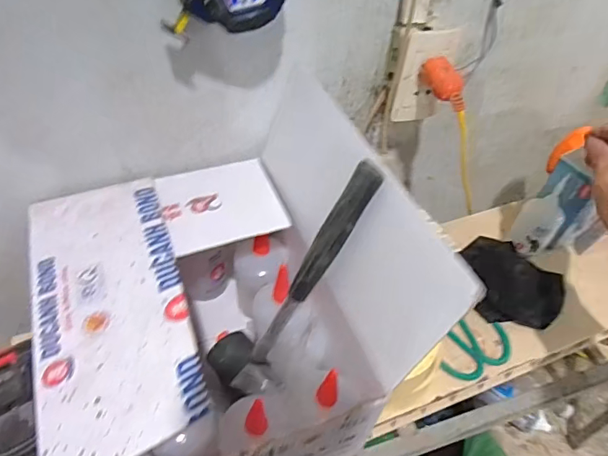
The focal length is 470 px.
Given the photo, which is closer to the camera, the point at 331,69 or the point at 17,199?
the point at 17,199

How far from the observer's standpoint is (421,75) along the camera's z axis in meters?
0.586

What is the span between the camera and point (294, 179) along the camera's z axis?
446 millimetres

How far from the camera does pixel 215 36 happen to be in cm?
39.9

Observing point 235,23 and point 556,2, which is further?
point 556,2

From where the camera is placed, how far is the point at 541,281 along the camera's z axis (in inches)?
20.75

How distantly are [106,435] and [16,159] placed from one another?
10.74 inches

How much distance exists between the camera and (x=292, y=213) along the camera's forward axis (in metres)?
0.432

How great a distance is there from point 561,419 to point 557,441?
0.048m

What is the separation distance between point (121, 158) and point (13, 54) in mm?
116

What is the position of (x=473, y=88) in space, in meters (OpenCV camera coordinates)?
(0.249, -0.205, 0.696)

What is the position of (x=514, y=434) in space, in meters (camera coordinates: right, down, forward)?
(0.431, 0.422, 0.971)

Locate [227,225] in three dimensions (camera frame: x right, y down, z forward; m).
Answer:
(-0.069, -0.002, 0.426)

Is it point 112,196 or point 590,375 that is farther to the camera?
point 590,375

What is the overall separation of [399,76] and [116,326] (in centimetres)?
42.9

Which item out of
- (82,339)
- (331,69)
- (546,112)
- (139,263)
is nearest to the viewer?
(82,339)

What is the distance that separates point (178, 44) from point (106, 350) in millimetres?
247

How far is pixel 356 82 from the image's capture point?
2.036ft

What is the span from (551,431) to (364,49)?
2.848 ft

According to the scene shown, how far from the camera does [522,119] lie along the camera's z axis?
790 mm

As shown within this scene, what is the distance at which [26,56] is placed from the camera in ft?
1.244

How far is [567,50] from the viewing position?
708mm

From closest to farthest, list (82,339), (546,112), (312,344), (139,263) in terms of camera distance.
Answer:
(82,339) < (139,263) < (312,344) < (546,112)
